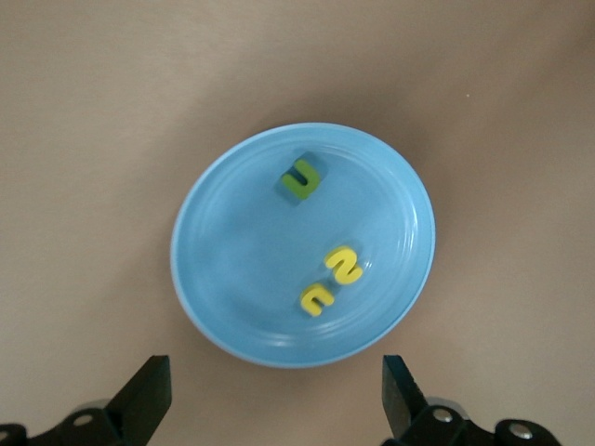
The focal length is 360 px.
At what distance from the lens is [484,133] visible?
0.287 metres

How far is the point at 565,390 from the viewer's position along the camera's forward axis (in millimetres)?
407

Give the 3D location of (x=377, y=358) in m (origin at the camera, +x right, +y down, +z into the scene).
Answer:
(0.074, 0.125, 0.343)

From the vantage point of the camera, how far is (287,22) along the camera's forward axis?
23.6 centimetres

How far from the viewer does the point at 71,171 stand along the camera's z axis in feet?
0.794

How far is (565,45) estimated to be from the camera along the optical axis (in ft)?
0.901

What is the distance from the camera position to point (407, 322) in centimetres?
33.5

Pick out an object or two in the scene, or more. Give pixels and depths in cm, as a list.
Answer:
- blue plate [242,251]: 27.7 cm

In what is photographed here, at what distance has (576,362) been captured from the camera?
0.395m

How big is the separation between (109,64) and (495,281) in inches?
14.14

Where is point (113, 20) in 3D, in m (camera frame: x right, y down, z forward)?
(-0.114, -0.127, 0.219)

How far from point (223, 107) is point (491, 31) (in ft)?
0.664

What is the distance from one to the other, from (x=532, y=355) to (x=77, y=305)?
0.437 m

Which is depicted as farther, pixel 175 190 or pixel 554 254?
pixel 554 254

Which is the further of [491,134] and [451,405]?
[451,405]

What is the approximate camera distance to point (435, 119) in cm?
27.6

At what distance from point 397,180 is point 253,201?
108 millimetres

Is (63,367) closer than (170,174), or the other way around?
(170,174)
